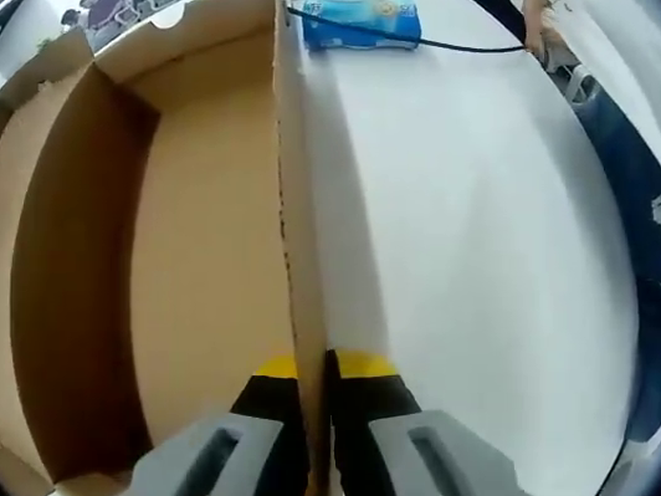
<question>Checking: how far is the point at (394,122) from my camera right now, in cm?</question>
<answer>It's roughly 15.8 cm from the lens.</answer>
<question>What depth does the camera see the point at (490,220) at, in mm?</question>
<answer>Depth: 137 mm.</answer>
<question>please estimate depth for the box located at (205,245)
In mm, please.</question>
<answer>Maybe 144 mm.</answer>
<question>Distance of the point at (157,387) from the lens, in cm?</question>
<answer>12.6 cm, roughly.</answer>
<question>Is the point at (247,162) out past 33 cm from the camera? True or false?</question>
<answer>False</answer>
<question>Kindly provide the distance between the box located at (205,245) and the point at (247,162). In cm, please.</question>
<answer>It's about 5.9 cm.</answer>
